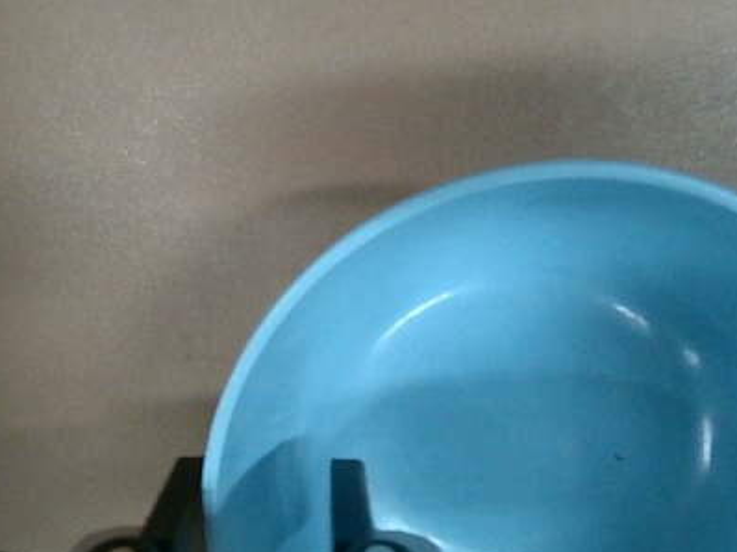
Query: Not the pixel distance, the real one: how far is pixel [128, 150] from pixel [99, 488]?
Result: 8.7 cm
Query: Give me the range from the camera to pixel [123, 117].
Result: 16.6 cm
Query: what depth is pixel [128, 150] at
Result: 16.7 cm
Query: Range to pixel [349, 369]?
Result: 17.4 cm
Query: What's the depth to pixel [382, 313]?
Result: 17.0 cm
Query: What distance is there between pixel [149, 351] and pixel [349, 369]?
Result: 5.0 cm
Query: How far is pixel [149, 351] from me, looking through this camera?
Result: 17.6 cm
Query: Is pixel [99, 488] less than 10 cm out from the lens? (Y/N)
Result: N
